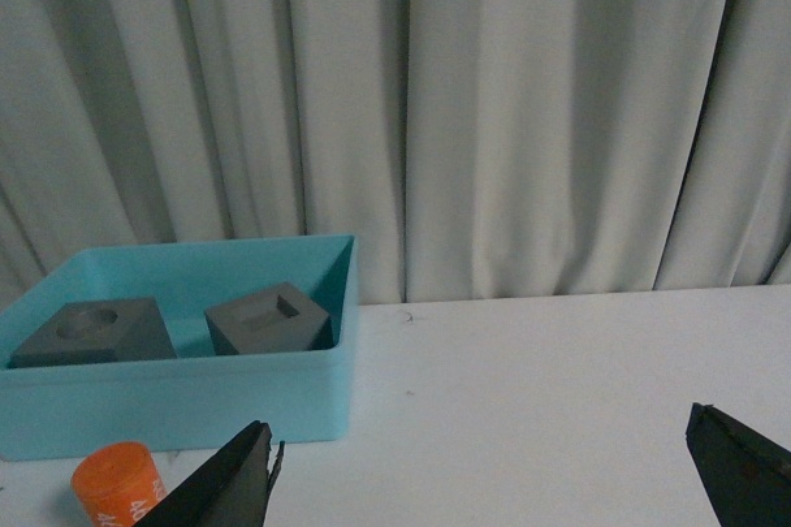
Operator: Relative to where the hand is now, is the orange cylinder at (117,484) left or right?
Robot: Pretty sure it's left.
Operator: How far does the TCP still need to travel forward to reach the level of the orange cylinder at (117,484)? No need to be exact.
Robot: The orange cylinder at (117,484): 0.15 m.
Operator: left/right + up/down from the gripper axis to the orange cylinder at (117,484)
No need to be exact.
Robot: It's 0.20 m left and 0.19 m down.
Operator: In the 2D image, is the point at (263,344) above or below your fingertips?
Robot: The point at (263,344) appears above the fingertips in the 2D image.
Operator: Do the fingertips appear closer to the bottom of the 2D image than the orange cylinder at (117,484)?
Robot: No.
